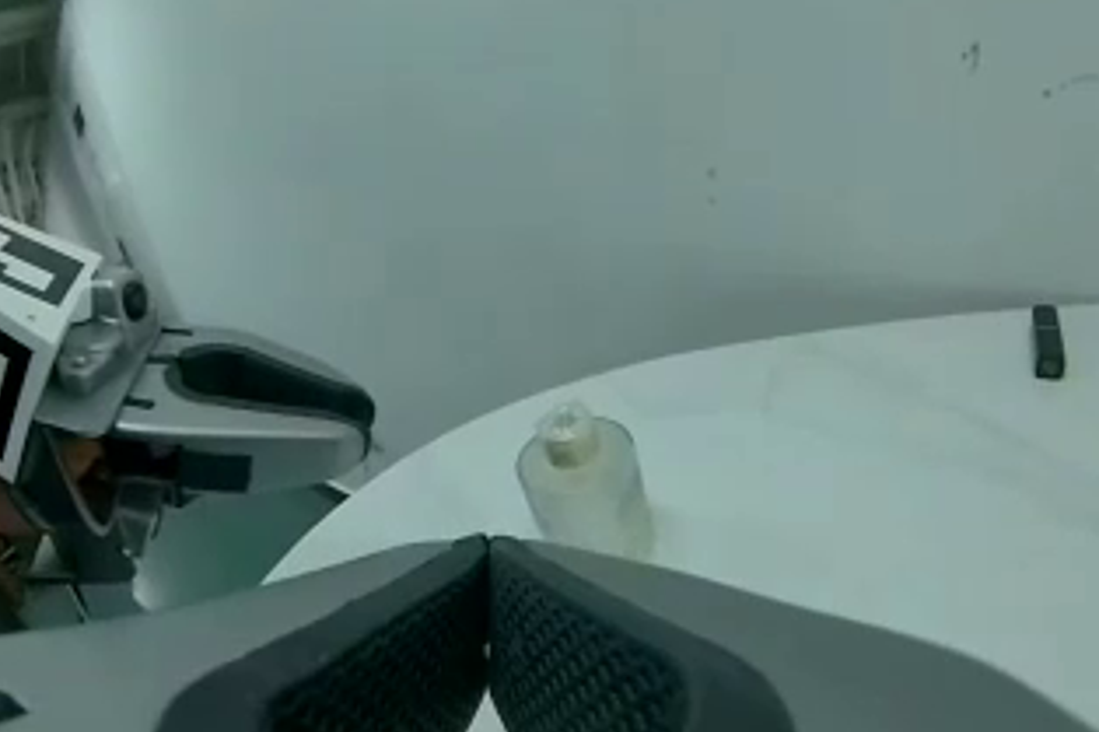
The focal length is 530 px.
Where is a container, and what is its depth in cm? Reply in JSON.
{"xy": [582, 481], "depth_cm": 27.1}
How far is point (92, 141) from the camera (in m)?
2.135
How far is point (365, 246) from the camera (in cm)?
93.8
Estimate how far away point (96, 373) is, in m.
0.174
